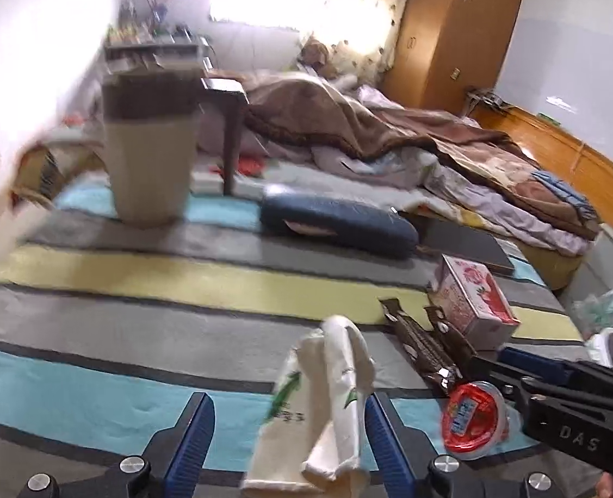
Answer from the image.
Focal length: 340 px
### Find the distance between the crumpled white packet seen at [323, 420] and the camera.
Close to 12.0 cm.

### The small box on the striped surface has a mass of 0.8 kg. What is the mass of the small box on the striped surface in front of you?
The small box has a mass of 0.8 kg.

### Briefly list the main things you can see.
White crumpled item, brown wrapper, small box, round red item, dark case, cup-like container, blankets, wooden cupboard

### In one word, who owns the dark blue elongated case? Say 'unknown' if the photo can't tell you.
Unknown

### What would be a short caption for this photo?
Striped surface in a cluttered bedroom

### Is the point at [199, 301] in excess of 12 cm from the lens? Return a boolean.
True

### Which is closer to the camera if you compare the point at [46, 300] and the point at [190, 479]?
The point at [190, 479] is closest.

